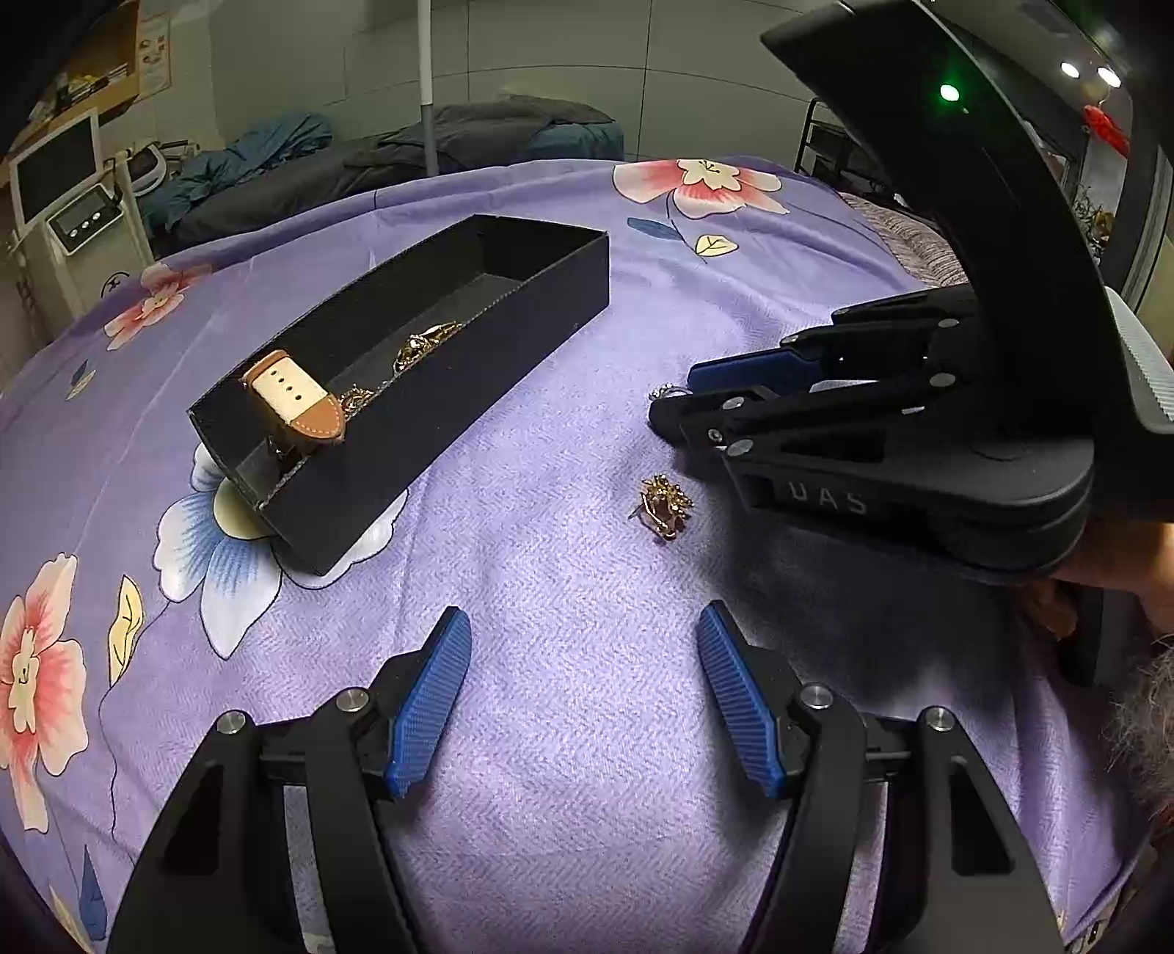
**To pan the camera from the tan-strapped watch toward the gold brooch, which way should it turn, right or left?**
right

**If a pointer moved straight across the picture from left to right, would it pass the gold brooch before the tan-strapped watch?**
no

